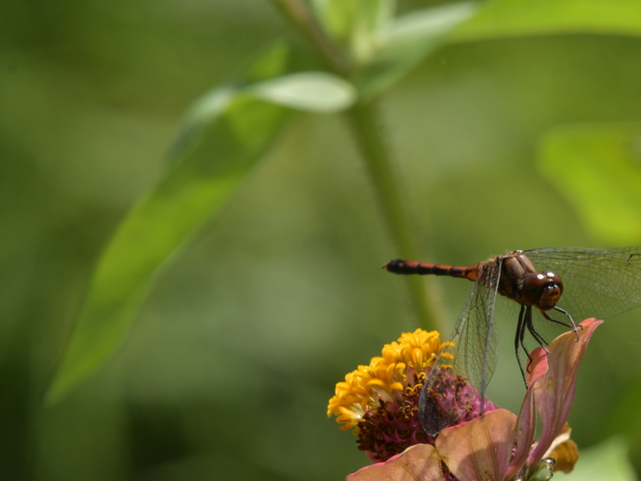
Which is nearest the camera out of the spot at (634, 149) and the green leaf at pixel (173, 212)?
green leaf at pixel (173, 212)
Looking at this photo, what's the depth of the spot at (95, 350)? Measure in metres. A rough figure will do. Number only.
0.16
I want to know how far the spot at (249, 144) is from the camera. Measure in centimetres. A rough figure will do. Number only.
17
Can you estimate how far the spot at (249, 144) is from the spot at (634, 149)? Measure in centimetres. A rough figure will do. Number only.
6
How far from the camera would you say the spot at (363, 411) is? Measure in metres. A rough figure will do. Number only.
0.14
